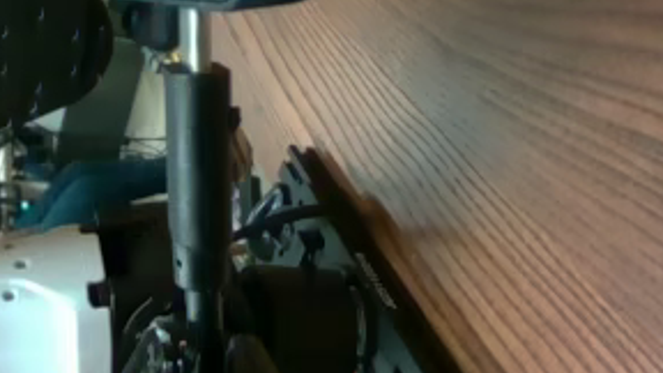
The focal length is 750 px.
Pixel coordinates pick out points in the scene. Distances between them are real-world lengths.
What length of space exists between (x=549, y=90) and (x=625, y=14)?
4.8 centimetres

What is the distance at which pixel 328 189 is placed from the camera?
0.510 metres

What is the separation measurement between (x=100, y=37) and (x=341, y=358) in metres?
0.228

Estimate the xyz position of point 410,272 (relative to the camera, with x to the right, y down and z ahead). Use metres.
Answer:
(0.042, 0.047, 0.434)

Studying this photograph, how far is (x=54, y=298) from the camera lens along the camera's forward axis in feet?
1.042

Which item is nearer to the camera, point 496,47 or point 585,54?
point 585,54

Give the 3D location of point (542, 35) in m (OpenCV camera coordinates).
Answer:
(0.097, -0.071, 0.360)

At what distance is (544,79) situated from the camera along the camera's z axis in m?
0.357

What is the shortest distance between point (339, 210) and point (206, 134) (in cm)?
40.9

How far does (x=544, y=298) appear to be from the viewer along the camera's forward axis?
1.143 ft

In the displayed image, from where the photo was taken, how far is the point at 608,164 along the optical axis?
0.324 metres

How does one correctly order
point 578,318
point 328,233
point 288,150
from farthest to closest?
point 288,150 → point 328,233 → point 578,318

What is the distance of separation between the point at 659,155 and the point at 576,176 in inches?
1.56

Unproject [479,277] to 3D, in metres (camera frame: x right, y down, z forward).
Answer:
(0.070, 0.043, 0.386)

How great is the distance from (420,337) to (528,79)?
0.469 feet

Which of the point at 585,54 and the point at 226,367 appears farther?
the point at 585,54

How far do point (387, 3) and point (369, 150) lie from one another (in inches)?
3.73

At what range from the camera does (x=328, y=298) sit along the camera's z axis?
409 millimetres

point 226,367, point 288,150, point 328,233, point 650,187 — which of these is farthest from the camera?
point 288,150

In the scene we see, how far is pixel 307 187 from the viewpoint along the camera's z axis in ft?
1.685

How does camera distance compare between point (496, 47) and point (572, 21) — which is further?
point (496, 47)

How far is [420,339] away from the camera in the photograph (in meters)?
0.406

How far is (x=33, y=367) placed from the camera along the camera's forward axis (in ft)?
1.066
